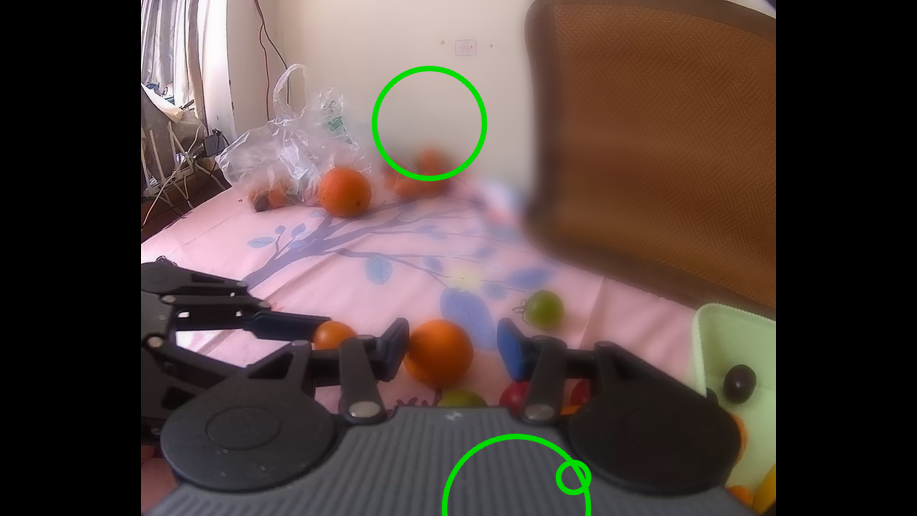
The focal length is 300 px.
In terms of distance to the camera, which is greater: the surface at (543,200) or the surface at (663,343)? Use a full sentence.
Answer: Of the pair the surface at (543,200) and the surface at (663,343), the one farther out is the surface at (543,200).
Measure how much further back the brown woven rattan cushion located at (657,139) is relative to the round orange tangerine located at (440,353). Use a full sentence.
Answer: From the camera, the brown woven rattan cushion located at (657,139) is more distant than the round orange tangerine located at (440,353) by 98 millimeters.
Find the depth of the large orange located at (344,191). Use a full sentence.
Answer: From where the picture was taken, the large orange located at (344,191) is about 333 millimeters away.
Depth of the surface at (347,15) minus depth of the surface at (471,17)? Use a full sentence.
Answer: The extra depth of the surface at (347,15) over the surface at (471,17) is 91 millimeters.
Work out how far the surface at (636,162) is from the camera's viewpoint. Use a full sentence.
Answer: The surface at (636,162) appears at a camera distance of 266 millimeters.
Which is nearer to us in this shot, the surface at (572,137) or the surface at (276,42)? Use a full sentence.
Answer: Of the surface at (572,137) and the surface at (276,42), the lower depth value goes to the surface at (572,137).
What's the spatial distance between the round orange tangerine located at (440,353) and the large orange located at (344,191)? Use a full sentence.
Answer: The large orange located at (344,191) lies at a distance from the round orange tangerine located at (440,353) of about 259 millimeters.
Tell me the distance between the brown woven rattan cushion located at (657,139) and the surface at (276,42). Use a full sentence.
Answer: The segment joining the brown woven rattan cushion located at (657,139) and the surface at (276,42) has a length of 824 millimeters.
